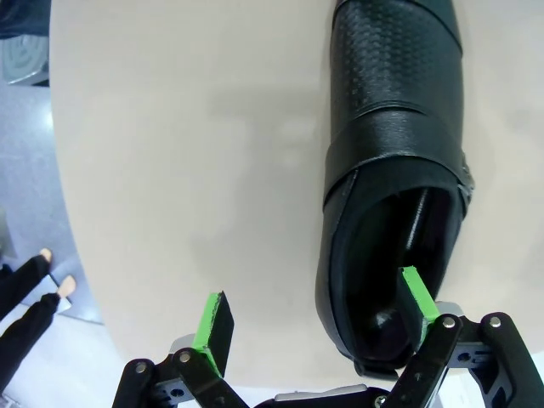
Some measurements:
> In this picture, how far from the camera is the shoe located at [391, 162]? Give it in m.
0.116
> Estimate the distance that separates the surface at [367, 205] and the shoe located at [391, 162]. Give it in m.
0.020
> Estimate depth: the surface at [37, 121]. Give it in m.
1.080
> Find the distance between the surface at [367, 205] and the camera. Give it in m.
0.122
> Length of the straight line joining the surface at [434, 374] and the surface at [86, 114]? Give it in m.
0.265
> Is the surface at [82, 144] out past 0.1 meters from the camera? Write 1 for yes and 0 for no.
1
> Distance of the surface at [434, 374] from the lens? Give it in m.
0.070
